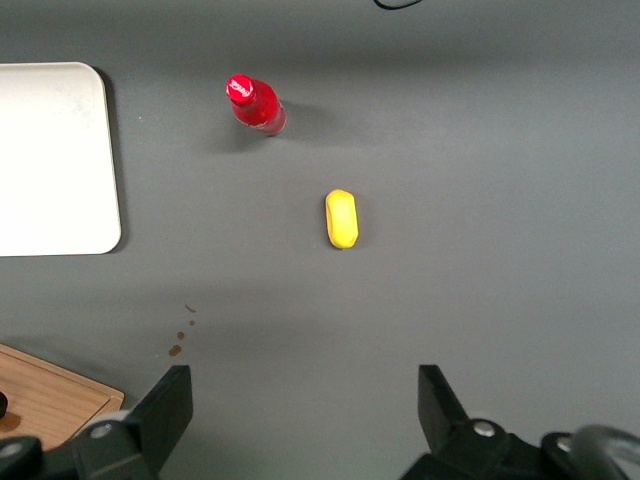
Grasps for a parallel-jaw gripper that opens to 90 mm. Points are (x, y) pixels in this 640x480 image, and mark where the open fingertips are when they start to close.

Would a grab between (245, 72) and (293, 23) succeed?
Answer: No

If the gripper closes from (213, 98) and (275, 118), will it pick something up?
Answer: Yes

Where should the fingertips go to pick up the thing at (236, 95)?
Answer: [[249, 130], [258, 65]]

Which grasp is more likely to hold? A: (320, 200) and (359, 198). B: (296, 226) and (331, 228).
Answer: A

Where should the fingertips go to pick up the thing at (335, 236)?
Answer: [[320, 219], [362, 217]]

